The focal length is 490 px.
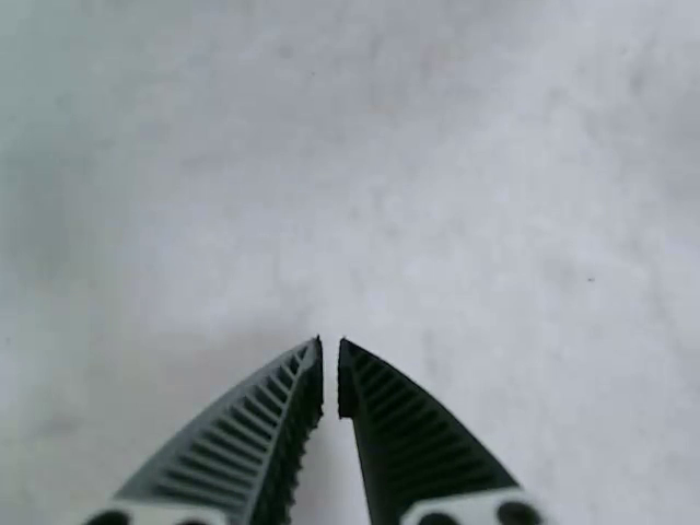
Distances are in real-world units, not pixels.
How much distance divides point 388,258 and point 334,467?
60mm

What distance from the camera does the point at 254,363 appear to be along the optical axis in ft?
0.475

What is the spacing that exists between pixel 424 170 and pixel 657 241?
0.217ft

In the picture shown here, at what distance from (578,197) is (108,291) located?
0.143 metres

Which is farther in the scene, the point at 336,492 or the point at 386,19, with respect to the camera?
the point at 386,19

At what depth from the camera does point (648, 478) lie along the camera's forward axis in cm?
12.6

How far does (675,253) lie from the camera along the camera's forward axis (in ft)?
0.439

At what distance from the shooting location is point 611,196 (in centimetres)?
13.8

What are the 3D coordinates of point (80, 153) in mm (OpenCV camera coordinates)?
(-90, -37, 164)

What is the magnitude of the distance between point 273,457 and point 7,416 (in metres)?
0.112

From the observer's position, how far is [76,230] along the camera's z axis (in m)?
0.160

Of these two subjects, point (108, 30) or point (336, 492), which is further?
point (108, 30)

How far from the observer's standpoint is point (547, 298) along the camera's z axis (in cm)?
13.7

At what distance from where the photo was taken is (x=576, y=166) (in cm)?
14.1

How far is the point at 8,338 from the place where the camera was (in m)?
0.157

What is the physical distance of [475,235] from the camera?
14.2 cm

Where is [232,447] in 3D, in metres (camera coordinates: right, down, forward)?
(-0.022, 0.033, 0.090)

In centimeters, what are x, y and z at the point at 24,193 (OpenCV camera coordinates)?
(-10.9, -2.4, 16.5)

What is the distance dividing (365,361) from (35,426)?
0.109 meters

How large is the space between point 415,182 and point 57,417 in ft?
0.425
